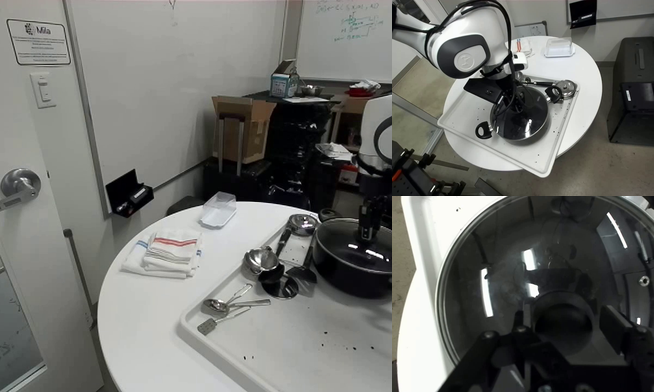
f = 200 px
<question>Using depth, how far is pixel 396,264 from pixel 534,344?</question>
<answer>1319 millimetres</answer>
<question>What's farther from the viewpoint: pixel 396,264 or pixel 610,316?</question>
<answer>Pixel 396,264</answer>
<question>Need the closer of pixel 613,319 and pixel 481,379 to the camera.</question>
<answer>Pixel 481,379</answer>
